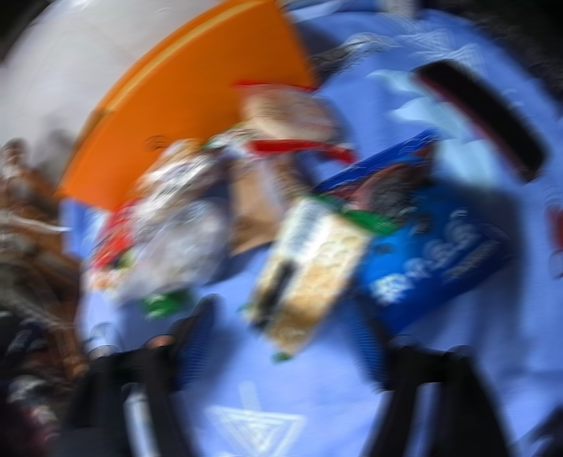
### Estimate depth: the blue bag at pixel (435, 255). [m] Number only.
0.092

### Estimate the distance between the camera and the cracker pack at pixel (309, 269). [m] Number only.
0.115

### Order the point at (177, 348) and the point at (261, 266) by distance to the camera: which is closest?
point at (177, 348)

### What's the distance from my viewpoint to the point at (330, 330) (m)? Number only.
0.134

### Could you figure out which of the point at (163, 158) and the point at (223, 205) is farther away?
point at (163, 158)

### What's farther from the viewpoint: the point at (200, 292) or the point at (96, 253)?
point at (96, 253)

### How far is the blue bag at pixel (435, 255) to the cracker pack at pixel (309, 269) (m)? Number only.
0.068

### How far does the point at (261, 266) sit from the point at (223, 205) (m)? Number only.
0.054

